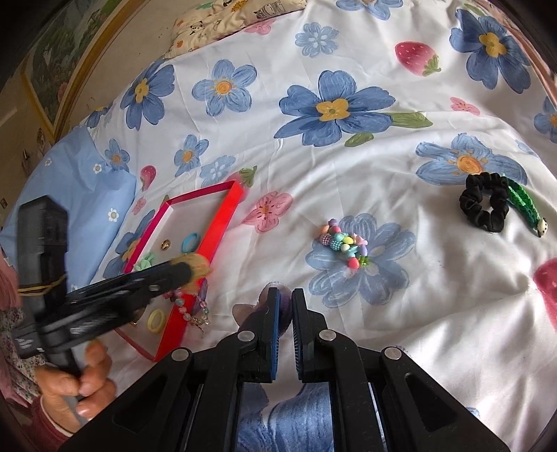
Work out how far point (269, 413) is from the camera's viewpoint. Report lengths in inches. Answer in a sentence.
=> The camera is 4.3 inches from point (269, 413).
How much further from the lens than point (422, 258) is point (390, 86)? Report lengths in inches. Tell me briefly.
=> Approximately 7.8 inches.
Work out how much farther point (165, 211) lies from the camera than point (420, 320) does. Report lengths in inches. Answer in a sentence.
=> Point (165, 211) is 11.4 inches farther back.
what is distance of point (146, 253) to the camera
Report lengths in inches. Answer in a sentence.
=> Point (146, 253) sits about 14.6 inches away.
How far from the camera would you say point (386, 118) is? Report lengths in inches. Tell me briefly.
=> 12.9 inches from the camera.
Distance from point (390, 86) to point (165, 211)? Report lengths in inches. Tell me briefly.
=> About 23.3 inches, straight-line.
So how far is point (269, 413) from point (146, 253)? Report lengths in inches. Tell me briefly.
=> About 15.1 inches.
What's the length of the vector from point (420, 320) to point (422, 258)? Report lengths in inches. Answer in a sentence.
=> I get 2.3 inches.
